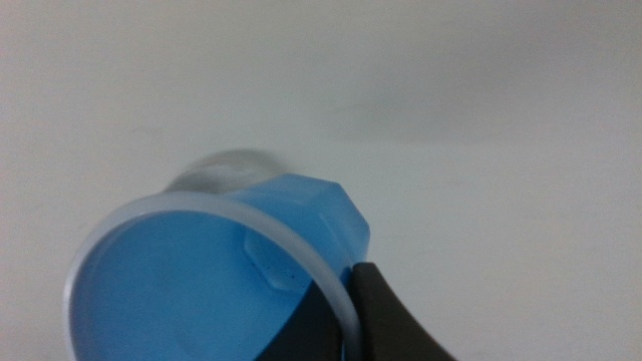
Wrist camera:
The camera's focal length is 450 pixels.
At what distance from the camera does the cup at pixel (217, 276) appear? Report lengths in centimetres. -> about 17.9 centimetres
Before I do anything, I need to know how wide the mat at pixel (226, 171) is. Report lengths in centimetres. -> about 2.2 centimetres
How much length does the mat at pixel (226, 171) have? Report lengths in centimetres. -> about 6.4 centimetres
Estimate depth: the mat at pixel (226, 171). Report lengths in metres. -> about 0.238 metres
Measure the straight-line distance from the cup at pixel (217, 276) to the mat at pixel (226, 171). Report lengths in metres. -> about 0.074 metres
